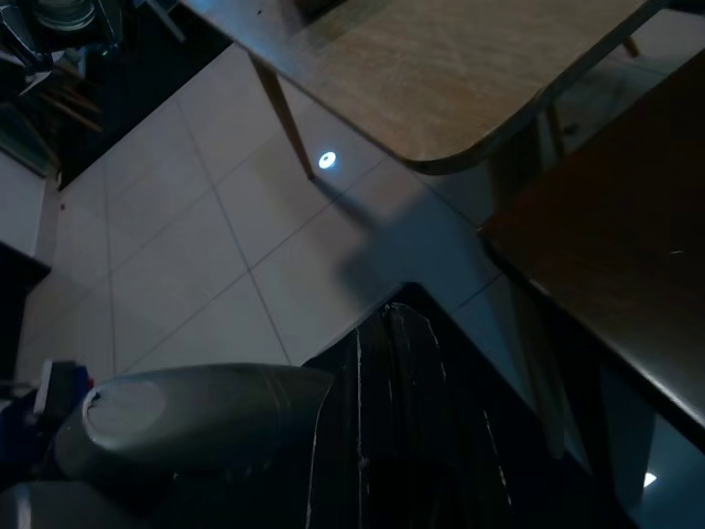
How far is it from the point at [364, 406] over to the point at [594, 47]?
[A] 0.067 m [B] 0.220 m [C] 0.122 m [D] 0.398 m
[B]
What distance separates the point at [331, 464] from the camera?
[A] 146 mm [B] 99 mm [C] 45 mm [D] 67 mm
[D]
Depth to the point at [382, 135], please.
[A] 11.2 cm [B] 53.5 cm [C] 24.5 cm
[C]
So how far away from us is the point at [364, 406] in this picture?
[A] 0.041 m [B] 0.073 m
[B]
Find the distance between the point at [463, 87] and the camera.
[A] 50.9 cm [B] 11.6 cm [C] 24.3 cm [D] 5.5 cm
[C]
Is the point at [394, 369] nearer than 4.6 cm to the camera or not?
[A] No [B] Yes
[A]
